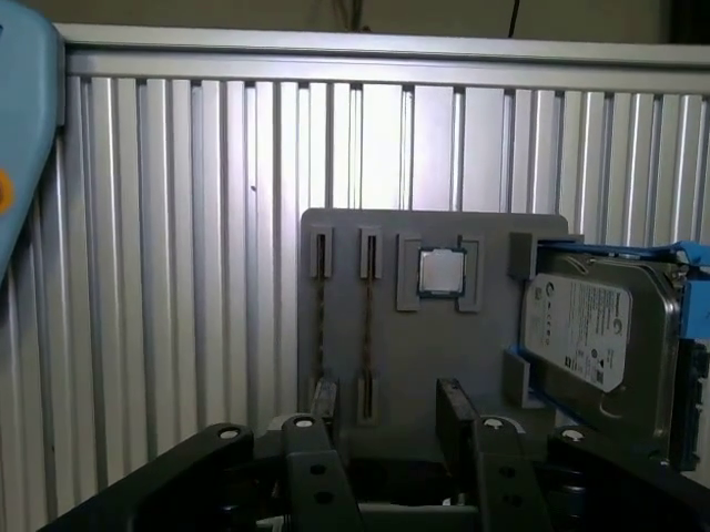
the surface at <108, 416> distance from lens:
0.343 m
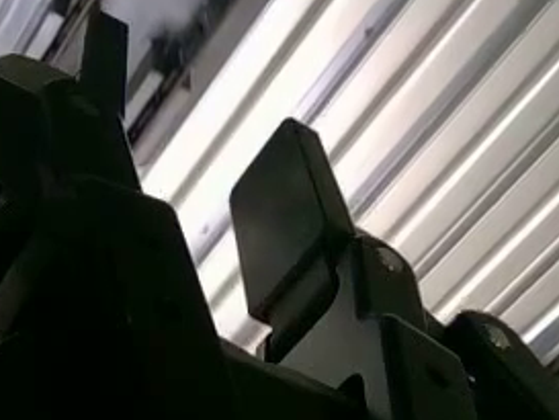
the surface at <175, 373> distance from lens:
0.073 m
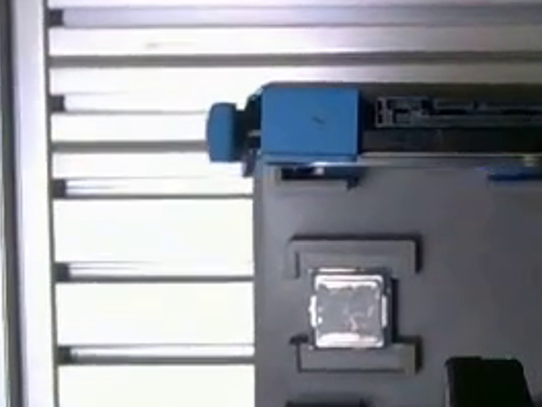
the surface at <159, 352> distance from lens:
0.403 m
